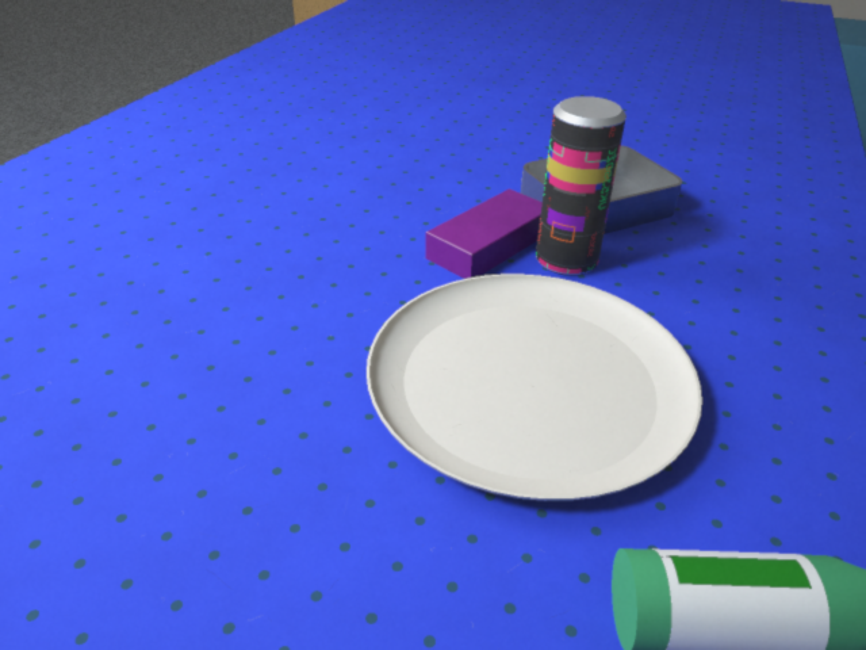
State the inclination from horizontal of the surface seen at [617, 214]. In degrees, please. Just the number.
90
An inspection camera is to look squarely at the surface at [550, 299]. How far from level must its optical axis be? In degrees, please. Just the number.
70
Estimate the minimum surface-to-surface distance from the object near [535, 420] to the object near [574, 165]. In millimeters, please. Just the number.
29
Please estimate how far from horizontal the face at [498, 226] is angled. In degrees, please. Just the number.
0
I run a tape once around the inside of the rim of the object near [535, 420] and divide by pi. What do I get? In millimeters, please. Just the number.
213
